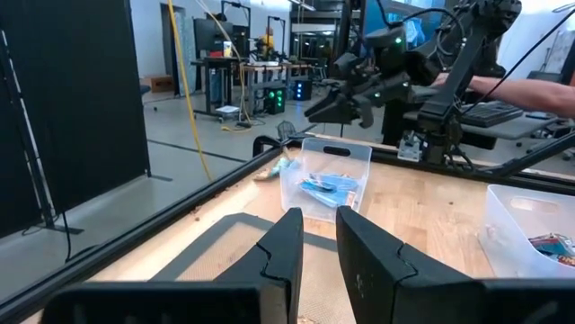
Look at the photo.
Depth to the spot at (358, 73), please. around 527 mm
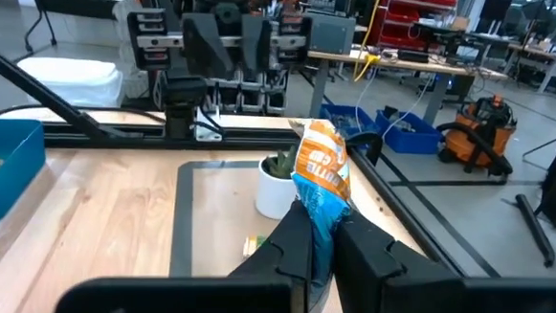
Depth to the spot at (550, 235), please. around 1911 mm
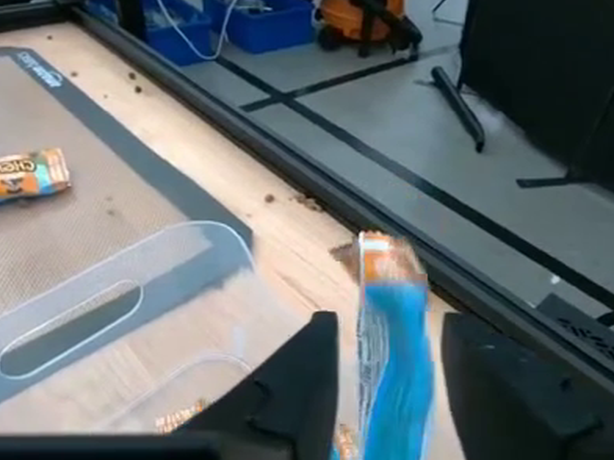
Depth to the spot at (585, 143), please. around 1908 mm
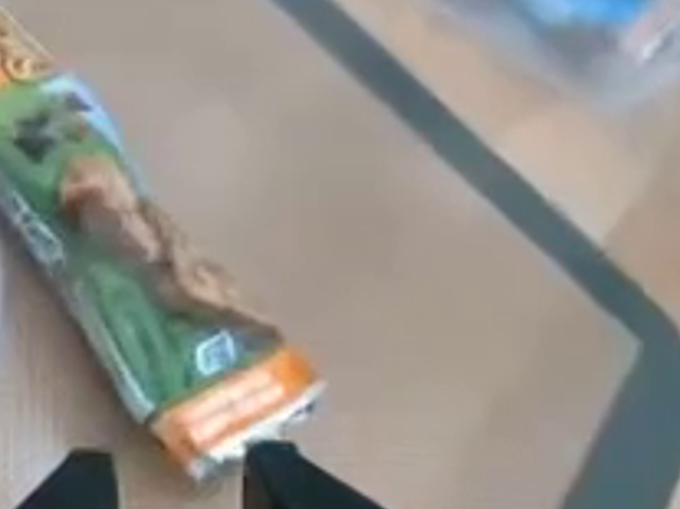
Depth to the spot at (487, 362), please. around 302 mm
